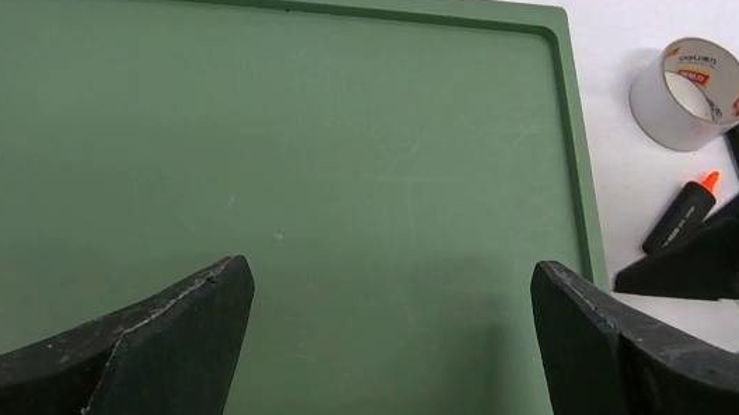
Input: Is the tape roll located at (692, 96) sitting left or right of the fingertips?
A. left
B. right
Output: B. right
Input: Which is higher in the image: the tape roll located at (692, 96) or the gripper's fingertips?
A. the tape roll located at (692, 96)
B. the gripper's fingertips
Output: A. the tape roll located at (692, 96)
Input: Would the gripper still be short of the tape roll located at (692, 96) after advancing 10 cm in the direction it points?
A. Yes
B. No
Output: A. Yes
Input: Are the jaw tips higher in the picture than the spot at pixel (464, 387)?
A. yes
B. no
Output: A. yes
